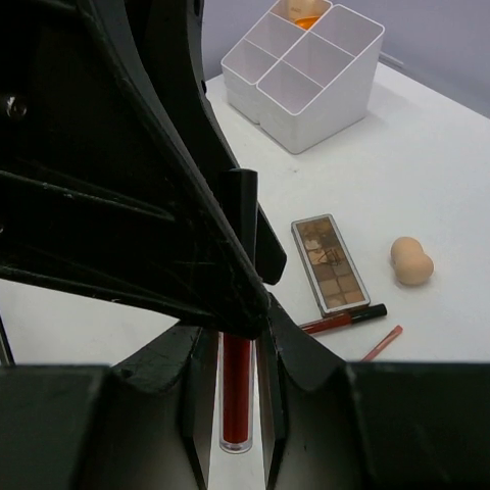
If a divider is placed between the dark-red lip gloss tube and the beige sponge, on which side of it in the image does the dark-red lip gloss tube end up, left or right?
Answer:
Left
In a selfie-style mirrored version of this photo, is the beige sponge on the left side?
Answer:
Yes
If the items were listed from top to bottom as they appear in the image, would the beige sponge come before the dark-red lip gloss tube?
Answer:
Yes
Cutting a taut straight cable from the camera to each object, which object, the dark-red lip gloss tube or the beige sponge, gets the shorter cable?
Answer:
The dark-red lip gloss tube
